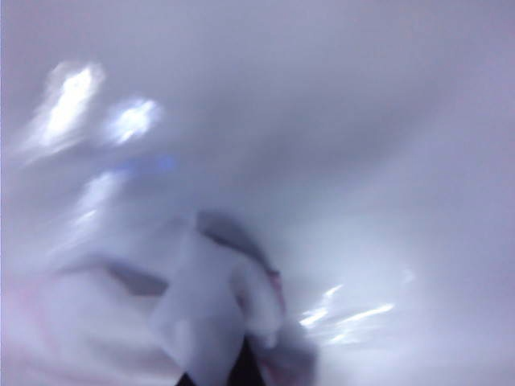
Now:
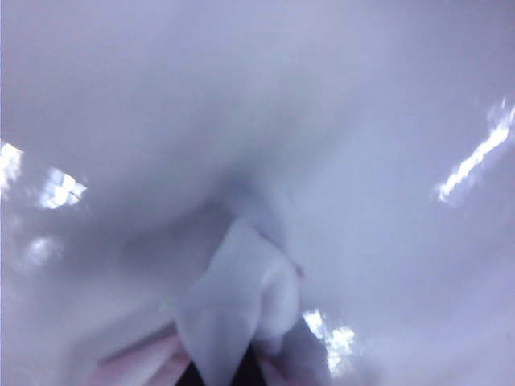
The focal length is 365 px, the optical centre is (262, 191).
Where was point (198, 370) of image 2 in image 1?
on the gripper
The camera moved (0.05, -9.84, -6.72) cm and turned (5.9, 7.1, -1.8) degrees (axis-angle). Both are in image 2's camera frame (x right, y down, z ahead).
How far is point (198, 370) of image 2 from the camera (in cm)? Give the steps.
Match in image 1: it moves with the camera, so can't triangulate
Depth by eye ≈ 7.9 cm
